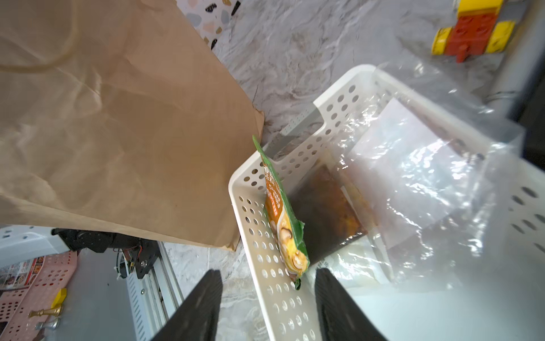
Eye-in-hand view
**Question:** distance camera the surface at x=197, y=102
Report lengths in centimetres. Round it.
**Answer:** ~22 cm

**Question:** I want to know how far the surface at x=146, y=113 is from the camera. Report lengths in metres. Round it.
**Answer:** ~0.17 m

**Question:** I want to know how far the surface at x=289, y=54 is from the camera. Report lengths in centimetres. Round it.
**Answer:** ~41 cm

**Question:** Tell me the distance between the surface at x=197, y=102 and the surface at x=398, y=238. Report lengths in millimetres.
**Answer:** ~233 mm

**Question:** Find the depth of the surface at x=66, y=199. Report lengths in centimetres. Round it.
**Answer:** ~15 cm

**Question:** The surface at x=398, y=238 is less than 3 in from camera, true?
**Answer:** No

